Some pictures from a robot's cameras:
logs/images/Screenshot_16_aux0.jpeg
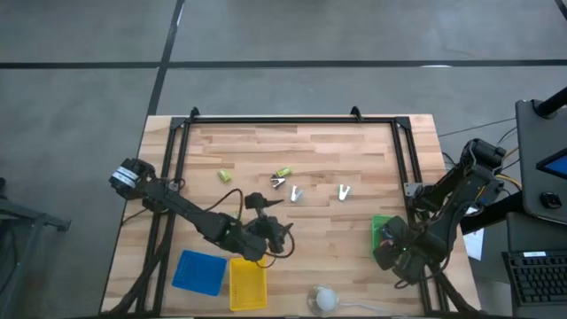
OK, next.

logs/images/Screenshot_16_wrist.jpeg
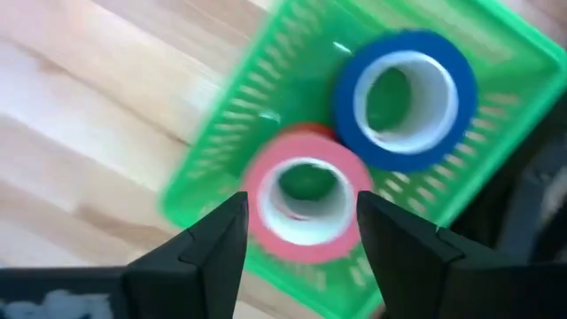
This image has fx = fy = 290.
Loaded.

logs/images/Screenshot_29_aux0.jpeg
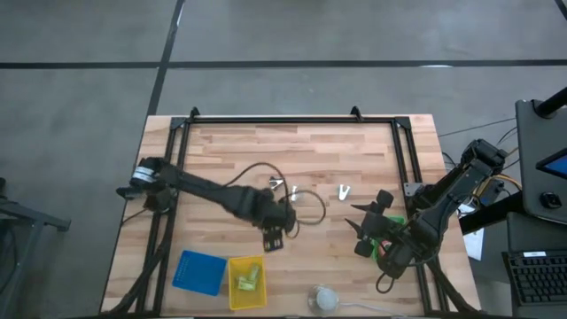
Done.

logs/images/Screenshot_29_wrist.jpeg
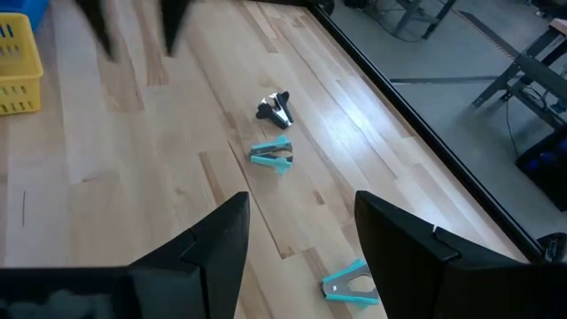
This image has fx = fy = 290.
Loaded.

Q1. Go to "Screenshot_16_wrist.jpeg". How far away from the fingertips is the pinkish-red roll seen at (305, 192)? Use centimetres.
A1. 7.7 centimeters

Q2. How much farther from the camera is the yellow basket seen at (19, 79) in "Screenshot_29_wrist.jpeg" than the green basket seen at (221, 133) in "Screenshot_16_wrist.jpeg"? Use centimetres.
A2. 9.3 centimeters

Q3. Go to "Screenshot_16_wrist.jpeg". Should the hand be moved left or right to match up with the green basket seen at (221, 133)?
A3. left

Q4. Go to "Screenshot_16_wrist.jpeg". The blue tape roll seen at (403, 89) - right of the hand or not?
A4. yes

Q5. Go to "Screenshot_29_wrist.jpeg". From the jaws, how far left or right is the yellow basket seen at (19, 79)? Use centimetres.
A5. left by 26.6 centimeters

